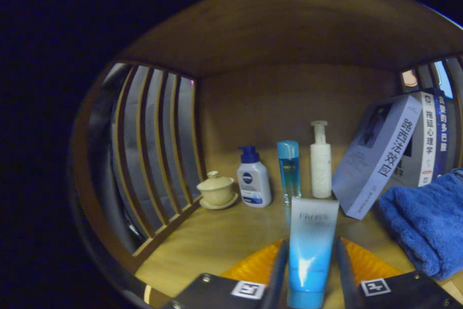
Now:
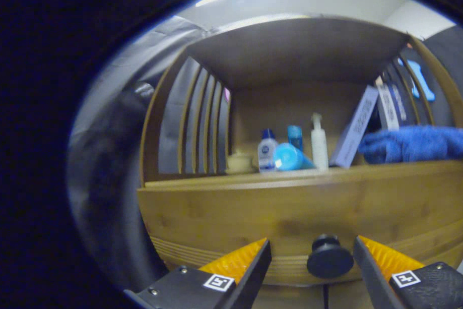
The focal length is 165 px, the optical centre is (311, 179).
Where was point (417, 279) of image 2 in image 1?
on the gripper
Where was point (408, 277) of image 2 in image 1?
on the gripper
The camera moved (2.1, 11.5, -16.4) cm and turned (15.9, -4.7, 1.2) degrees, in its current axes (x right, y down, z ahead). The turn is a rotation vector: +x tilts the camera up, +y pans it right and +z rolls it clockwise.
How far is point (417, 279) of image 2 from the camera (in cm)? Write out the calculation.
Same point in image 1: it moves with the camera, so can't triangulate
Depth by eye ≈ 5.8 cm
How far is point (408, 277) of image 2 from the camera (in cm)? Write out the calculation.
Same point in image 1: it moves with the camera, so can't triangulate
Depth by eye ≈ 6.3 cm
